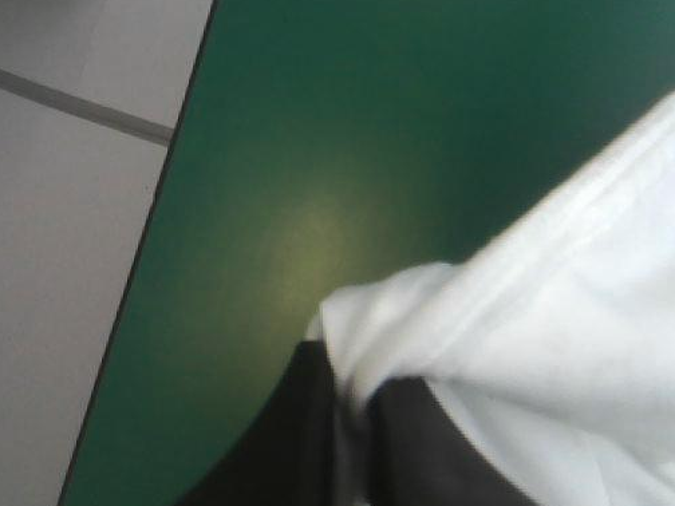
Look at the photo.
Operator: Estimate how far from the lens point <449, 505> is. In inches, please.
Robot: 2.8 inches
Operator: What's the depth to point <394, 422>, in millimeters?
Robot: 89 millimeters
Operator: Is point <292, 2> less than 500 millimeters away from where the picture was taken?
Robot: Yes
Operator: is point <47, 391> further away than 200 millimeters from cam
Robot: Yes
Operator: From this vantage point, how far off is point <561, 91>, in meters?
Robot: 0.219 meters
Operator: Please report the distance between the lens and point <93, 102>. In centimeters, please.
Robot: 29.3 centimeters
